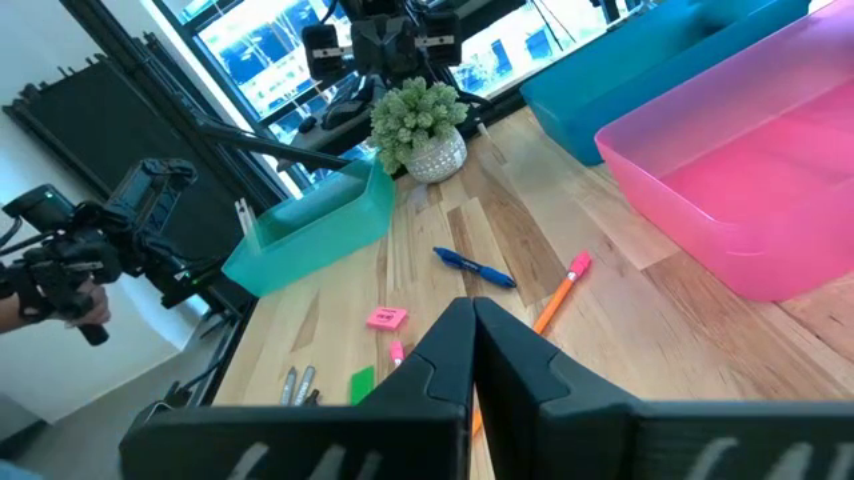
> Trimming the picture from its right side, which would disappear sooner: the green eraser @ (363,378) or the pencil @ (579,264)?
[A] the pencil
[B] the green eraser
[A] the pencil
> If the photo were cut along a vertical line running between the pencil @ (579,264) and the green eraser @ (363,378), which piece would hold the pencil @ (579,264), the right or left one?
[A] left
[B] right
[B] right
